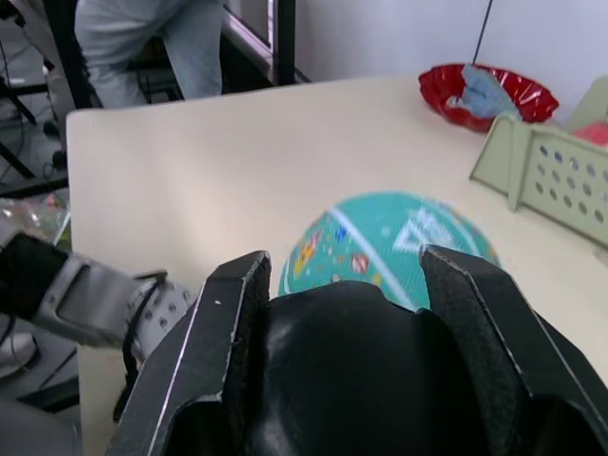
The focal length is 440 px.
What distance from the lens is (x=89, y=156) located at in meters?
0.645

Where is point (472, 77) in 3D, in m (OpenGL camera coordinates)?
(0.313, 0.281, -0.812)

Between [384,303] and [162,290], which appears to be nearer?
[384,303]

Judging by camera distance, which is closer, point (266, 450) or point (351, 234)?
point (266, 450)

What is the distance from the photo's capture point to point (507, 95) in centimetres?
73.8

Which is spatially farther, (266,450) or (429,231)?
(429,231)

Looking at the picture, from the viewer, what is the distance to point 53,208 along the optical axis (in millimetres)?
1457

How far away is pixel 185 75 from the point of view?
4.471 ft

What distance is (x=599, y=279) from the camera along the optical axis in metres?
0.469

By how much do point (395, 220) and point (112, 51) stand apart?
1280 mm

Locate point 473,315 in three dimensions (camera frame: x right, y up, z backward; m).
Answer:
(0.028, -0.014, -0.071)

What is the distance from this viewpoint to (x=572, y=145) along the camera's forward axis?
480mm

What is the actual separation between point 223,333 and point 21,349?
1347mm

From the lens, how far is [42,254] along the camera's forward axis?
318mm

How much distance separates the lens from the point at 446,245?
27.3cm

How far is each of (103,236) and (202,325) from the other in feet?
1.623

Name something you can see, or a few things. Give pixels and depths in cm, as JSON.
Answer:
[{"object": "person", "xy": [150, 24], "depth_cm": 120.1}, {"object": "black T-handle", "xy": [359, 406], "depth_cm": 6.5}]

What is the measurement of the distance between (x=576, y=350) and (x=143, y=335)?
0.303 metres
